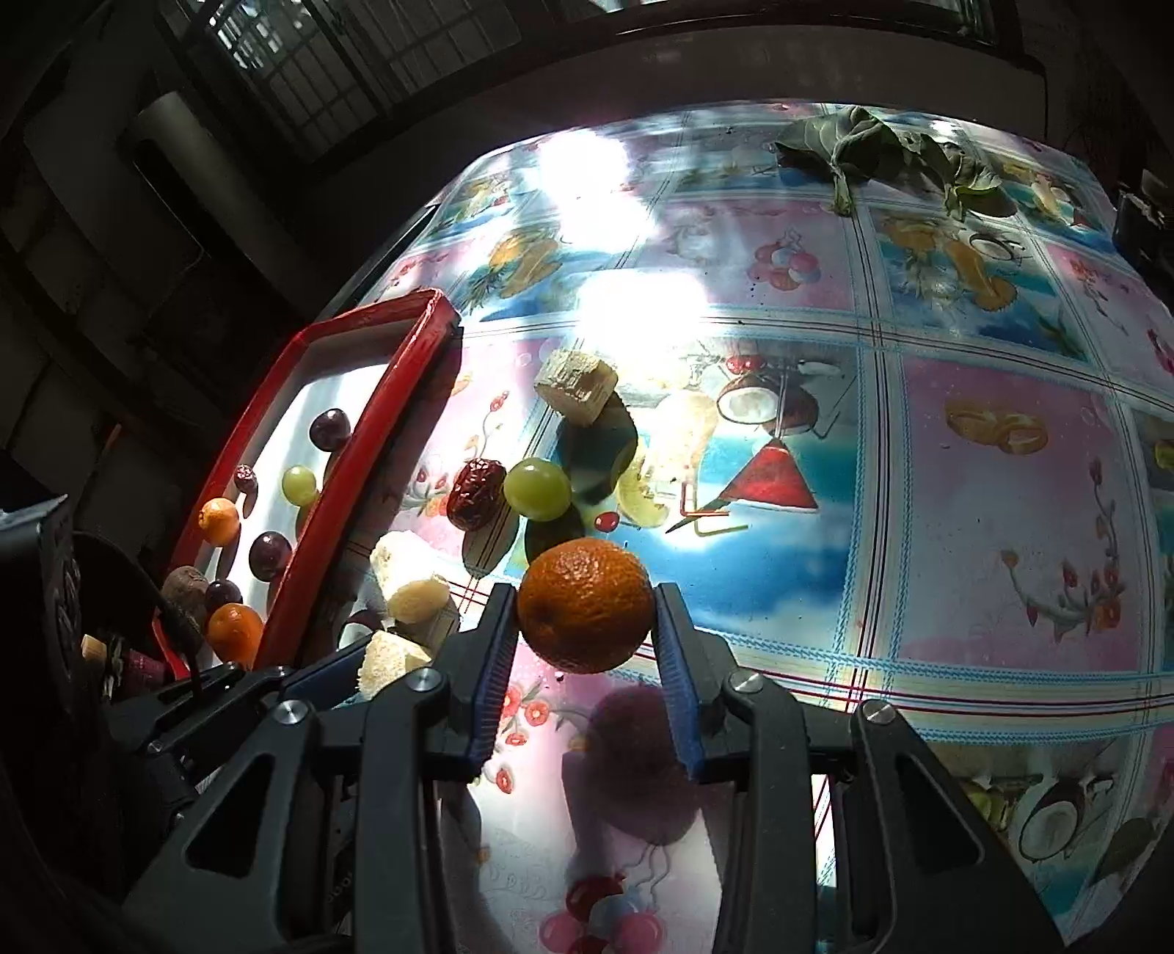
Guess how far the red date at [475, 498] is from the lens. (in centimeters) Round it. The red date at [475, 498] sits about 17 cm away.
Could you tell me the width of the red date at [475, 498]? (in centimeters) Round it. That'd be about 2 cm.
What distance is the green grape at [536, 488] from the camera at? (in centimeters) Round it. Roughly 16 cm.
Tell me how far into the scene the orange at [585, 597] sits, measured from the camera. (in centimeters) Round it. About 10 cm.
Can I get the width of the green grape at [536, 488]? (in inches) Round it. Somewhere near 1 in.
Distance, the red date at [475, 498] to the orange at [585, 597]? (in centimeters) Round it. Estimated: 9 cm.
